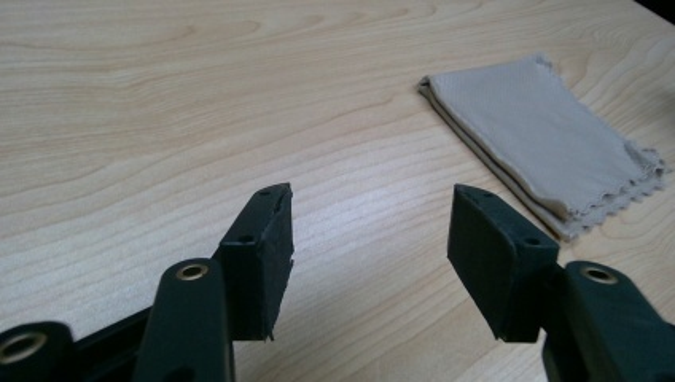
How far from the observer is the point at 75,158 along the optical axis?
14.6 centimetres

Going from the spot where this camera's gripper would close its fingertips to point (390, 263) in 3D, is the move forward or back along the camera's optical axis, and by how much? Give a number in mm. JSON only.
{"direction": "forward", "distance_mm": 36}

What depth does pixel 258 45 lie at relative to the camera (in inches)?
8.65

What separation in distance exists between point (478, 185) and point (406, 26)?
15.8cm

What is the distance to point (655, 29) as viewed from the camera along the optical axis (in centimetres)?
40.1

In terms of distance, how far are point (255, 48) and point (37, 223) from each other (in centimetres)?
14.8

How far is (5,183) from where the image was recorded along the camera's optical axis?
0.133 m

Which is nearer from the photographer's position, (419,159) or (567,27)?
(419,159)

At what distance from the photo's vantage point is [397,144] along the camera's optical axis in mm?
194

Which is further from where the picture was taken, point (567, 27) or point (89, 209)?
point (567, 27)

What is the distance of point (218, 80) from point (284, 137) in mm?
54

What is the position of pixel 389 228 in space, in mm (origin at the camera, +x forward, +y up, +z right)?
(160, -17, 24)

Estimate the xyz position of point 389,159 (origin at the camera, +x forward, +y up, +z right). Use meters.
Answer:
(0.185, 0.017, 0.027)

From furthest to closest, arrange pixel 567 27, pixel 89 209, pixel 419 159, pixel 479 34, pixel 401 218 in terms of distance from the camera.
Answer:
pixel 567 27 → pixel 479 34 → pixel 419 159 → pixel 401 218 → pixel 89 209

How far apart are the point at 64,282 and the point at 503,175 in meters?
0.207

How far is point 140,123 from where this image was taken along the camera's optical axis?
0.537 feet

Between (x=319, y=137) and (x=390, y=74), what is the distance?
3.30 inches

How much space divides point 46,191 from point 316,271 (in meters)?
0.111

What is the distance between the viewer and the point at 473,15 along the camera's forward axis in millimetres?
317

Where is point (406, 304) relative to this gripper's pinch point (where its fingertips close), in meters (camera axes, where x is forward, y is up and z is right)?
(0.027, -0.039, 0.018)

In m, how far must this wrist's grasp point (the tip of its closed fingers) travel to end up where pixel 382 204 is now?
0.055

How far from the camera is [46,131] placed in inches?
5.92

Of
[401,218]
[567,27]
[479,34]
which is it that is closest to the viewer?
[401,218]

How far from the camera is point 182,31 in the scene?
211 mm

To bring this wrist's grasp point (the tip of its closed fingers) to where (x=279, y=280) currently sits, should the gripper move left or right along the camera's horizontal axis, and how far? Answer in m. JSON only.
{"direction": "left", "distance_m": 0.024}

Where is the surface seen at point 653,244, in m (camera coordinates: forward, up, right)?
(0.192, -0.030, 0.176)
